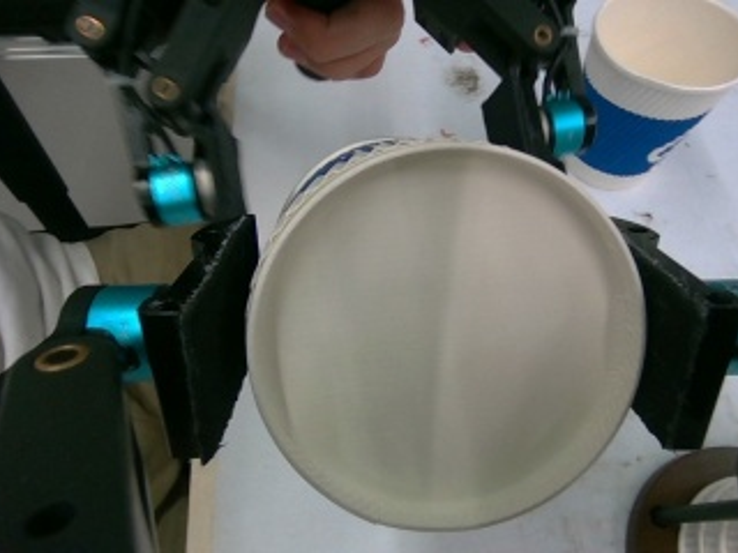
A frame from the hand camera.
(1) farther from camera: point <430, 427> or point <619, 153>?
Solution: Point <619, 153>.
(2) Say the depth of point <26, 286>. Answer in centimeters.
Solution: Approximately 33.8 cm.
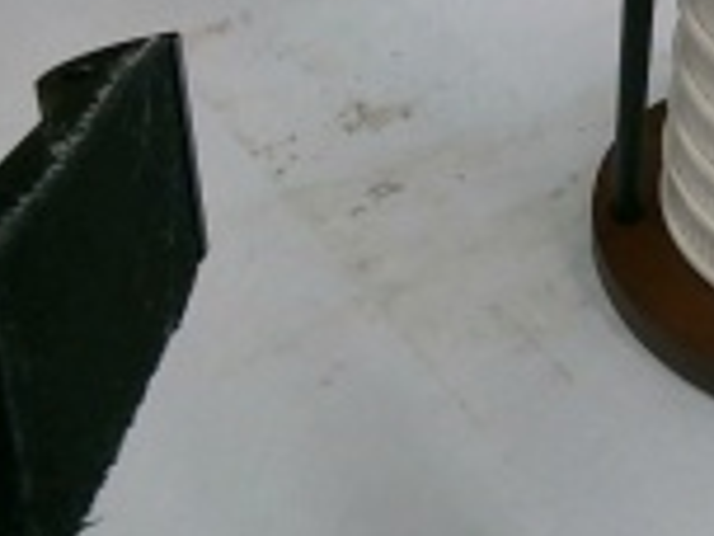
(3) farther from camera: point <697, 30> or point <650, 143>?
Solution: Point <650, 143>.
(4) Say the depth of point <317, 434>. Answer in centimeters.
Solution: Approximately 23.0 cm.
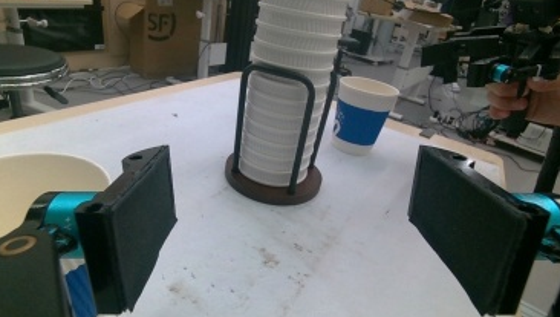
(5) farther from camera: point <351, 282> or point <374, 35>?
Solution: Point <374, 35>.
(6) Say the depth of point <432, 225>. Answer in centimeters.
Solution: Approximately 9.4 cm.
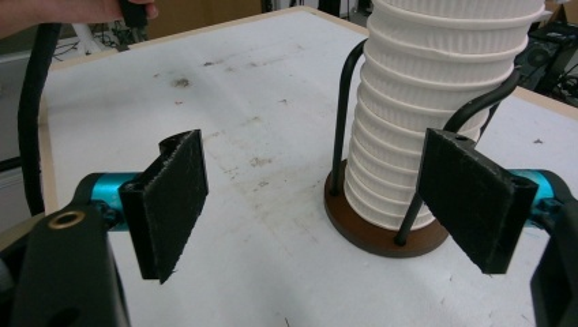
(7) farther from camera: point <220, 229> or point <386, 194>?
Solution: Point <220, 229>.
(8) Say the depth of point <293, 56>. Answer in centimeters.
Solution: Approximately 48.1 cm.
